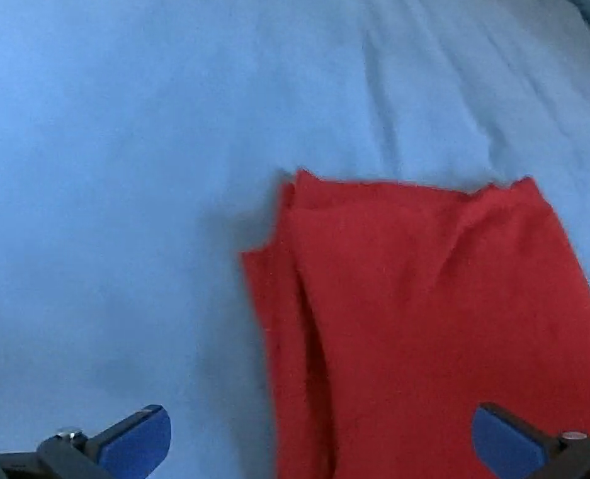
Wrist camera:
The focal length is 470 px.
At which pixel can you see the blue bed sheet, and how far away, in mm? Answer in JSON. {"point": [73, 148], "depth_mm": 279}
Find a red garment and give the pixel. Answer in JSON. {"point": [426, 331]}
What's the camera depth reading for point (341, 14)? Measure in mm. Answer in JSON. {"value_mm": 479}
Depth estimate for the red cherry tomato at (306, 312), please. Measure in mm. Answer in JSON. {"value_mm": null}
